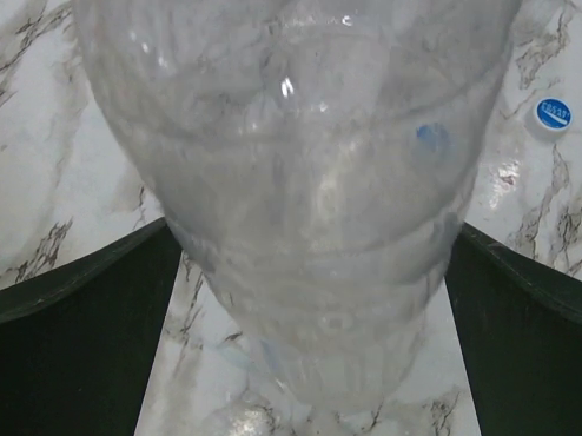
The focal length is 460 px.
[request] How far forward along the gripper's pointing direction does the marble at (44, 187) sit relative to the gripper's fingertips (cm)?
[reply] Estimated 11 cm.
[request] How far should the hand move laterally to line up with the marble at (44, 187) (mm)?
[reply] For the marble at (44, 187): 190 mm to the left.
